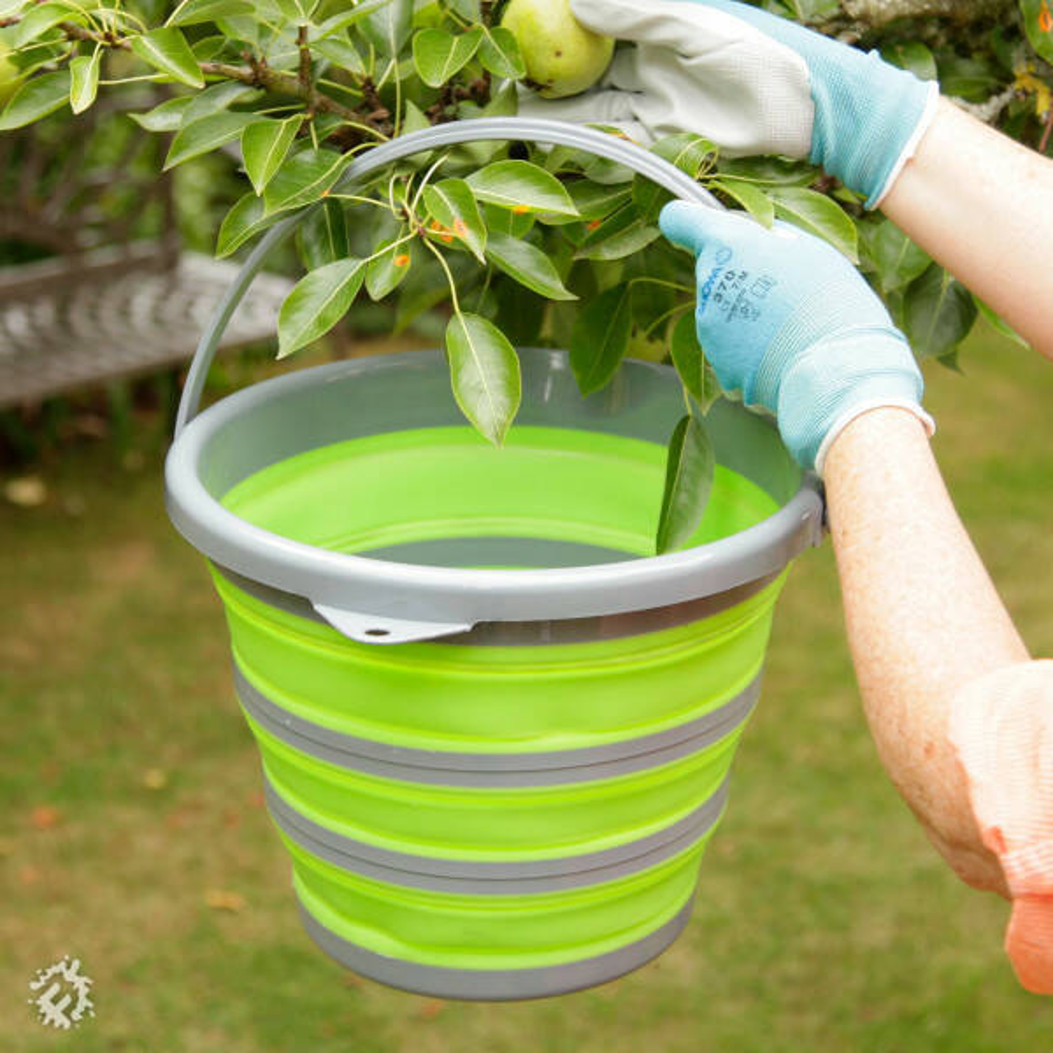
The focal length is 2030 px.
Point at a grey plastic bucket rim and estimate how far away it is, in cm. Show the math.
Position in the image: (439, 587)
Edge pixels: (176, 429), (813, 544)
Span in pixels = √((813 − 176)² + (544 − 429)²) = 647 px
Real span ≈ 29.3 cm
Depth = focal length × real span ÷ span in pixels = 2030 × 29.3 ÷ 647 = 91.9 cm
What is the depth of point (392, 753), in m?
0.967
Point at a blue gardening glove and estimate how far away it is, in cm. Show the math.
Position in the image: (794, 329)
Edge pixels: (674, 202), (931, 430)
Span in pixels = √((931 − 674)² + (430 − 202)²) = 344 px
Real span ≈ 16.2 cm
Depth = focal length × real span ÷ span in pixels = 2030 × 16.2 ÷ 344 = 95.6 cm
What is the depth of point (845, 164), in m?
1.034
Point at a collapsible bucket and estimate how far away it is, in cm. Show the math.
Position in the image: (483, 639)
Edge pixels: (399, 141), (546, 990)
Span in pixels = √((546 − 399)² + (990 − 141)²) = 862 px
Real span ≈ 42.8 cm
Depth = focal length × real span ÷ span in pixels = 2030 × 42.8 ÷ 862 = 100.8 cm
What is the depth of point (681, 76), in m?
1.047
